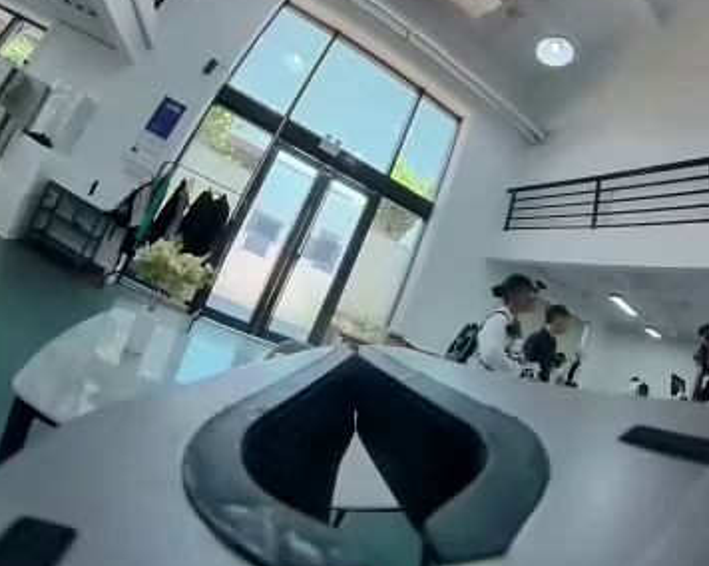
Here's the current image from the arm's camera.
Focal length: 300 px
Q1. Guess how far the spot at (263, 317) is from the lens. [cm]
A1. ~388.5cm.

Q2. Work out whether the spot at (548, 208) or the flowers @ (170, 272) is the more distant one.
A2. The spot at (548, 208).

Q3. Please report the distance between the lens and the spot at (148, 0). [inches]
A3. ~70.9in.

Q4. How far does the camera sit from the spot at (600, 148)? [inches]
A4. ~136.1in.

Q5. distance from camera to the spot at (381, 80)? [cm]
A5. ~397.2cm.

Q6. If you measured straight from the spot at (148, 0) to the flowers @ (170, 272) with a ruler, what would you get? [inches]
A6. ~131.5in.

